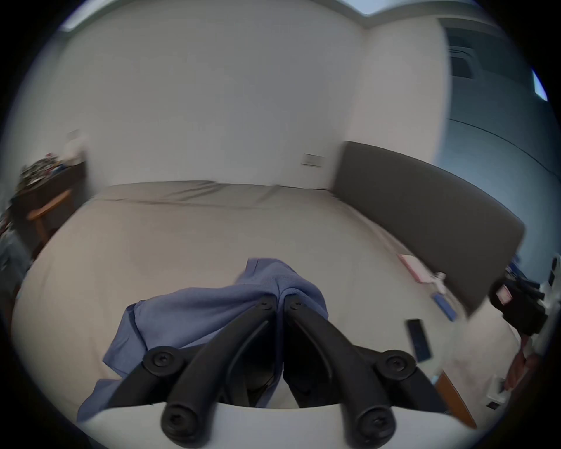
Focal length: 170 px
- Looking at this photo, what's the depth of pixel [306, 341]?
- 6.6cm
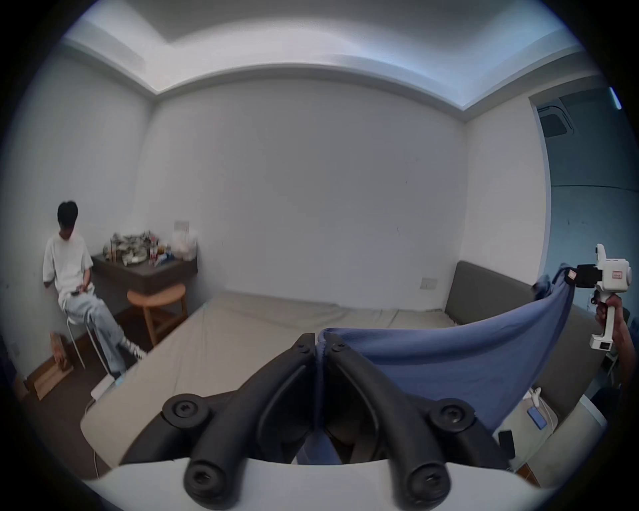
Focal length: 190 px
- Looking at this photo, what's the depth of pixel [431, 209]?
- 136.4cm
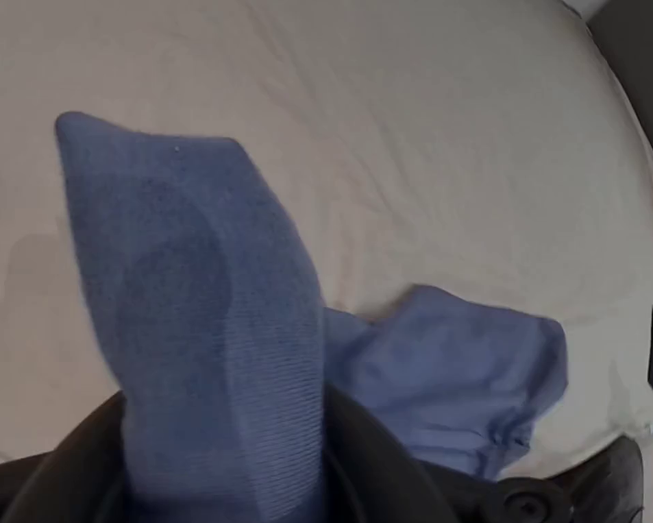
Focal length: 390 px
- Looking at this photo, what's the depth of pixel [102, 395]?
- 20.9cm
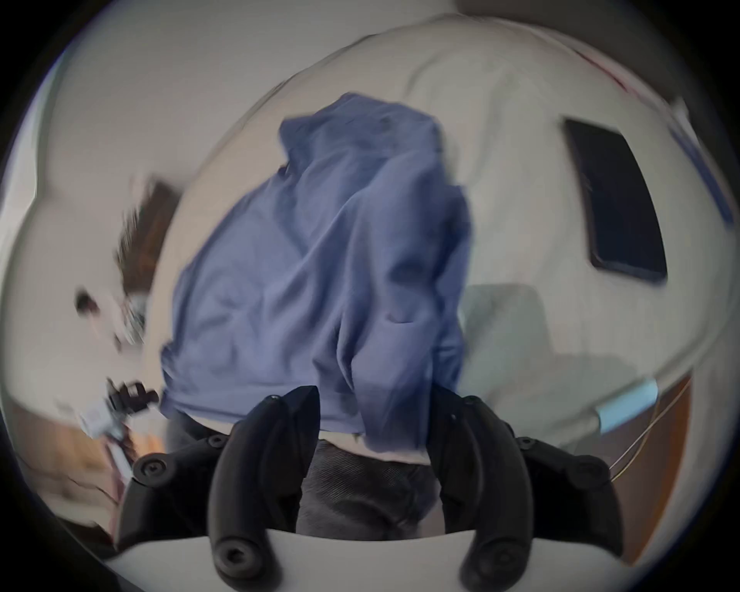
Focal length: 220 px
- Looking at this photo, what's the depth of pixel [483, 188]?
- 12.9cm
